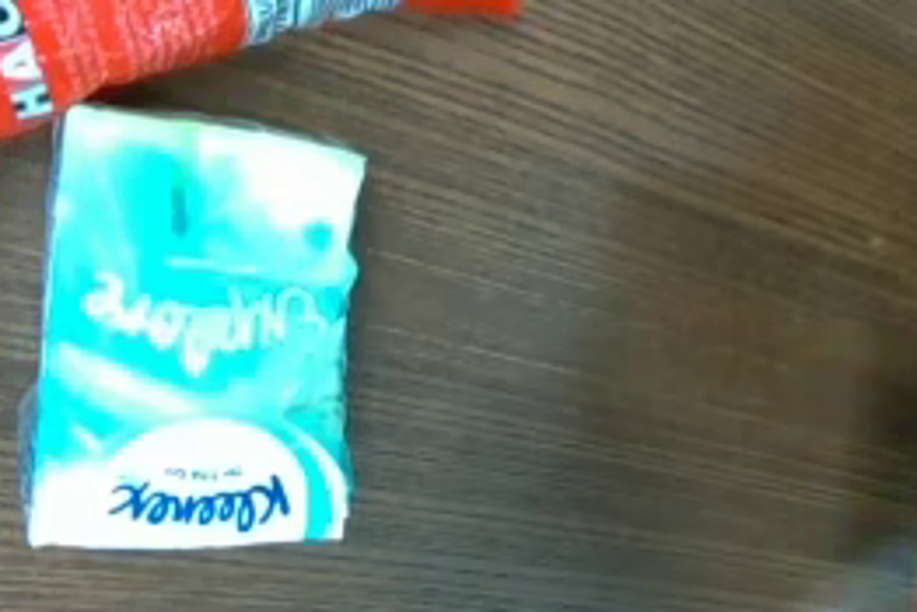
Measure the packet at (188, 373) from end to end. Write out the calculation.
Physical size ~ 7.1 cm
Opposite edges: (182, 547), (199, 121)
Size in the image = sqrt((199 - 182)**2 + (547 - 121)**2) = 426 px
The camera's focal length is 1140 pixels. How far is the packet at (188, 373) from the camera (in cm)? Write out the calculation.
Distance from the camera = focal length * physical size / size in the image = 1140 * 7.1 / 426 = 19.0 cm
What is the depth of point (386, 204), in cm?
23.3
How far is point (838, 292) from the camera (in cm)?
29.7
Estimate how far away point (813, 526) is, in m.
0.305
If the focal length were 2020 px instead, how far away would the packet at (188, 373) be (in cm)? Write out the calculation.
Distance from the camera = focal length * physical size / size in the image = 2020 * 7.1 / 426 = 33.7 cm
